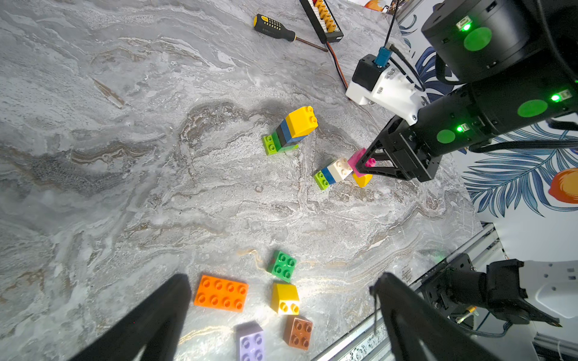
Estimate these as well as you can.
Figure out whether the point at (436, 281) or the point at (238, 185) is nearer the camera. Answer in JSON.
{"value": "point at (238, 185)"}
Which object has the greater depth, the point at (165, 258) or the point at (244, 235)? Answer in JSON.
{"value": "point at (244, 235)"}
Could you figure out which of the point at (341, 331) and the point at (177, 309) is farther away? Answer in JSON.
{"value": "point at (341, 331)"}
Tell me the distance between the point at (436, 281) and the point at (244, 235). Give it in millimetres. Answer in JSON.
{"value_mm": 428}
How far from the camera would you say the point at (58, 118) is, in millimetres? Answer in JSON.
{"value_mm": 246}
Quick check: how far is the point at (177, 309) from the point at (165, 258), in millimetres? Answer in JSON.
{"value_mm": 203}
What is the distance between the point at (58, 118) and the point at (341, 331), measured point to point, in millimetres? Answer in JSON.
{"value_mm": 482}
